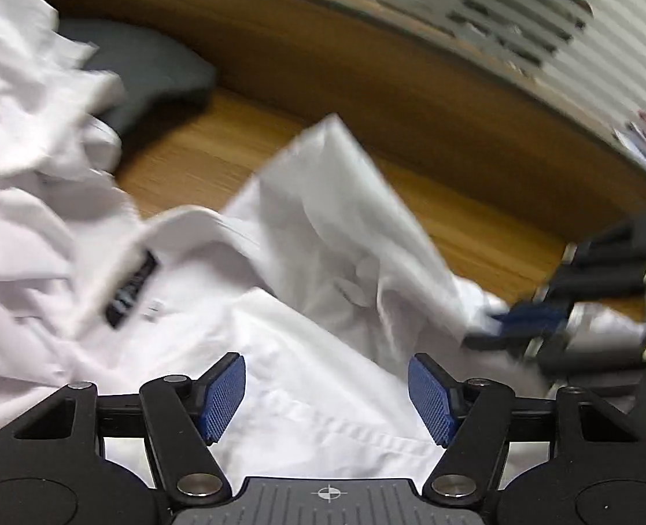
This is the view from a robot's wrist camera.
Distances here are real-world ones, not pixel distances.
The distance separating the spot at (290,36) and the spot at (87,5) is roughly 23.9 cm.
The distance from the camera to the spot at (532,326) is 19.6 cm.
Looking at the spot at (194,54) and the spot at (90,56), what sits nearer the lens is the spot at (90,56).
